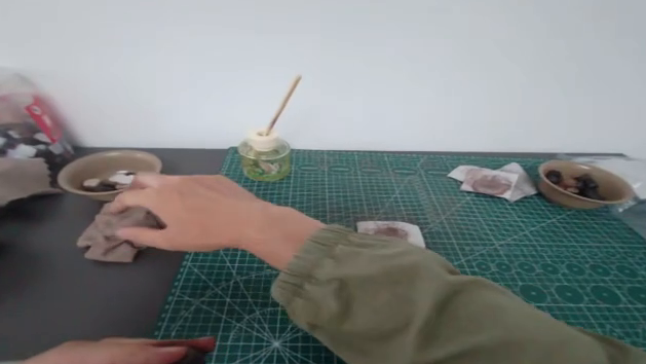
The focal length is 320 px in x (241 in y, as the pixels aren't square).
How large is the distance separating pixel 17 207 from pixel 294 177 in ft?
1.116

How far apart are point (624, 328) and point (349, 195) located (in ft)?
1.094

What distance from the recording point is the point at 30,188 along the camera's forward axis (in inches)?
14.97

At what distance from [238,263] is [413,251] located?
20.2cm

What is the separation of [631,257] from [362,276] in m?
0.382

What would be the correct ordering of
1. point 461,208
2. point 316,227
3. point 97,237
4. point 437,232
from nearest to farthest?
point 316,227
point 97,237
point 437,232
point 461,208

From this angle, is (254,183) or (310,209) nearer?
(310,209)

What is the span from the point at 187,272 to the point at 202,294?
3.8 centimetres

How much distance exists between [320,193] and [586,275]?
1.071 ft

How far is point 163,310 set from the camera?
27.1 cm

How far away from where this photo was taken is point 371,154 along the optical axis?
540 millimetres

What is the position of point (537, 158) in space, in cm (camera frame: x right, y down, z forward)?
(36.5, -5.0, 56.7)

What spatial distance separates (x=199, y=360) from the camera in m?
0.143

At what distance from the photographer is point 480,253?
0.361 m

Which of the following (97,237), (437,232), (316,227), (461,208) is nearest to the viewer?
(316,227)

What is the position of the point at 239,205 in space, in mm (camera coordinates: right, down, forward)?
(-67, 25, 251)

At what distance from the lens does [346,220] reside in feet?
1.295

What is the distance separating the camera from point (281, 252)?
0.216 metres

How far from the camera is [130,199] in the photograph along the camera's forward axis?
0.276 m

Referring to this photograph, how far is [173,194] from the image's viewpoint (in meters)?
0.259

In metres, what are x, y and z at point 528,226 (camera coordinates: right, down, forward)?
(0.262, 0.076, 0.410)
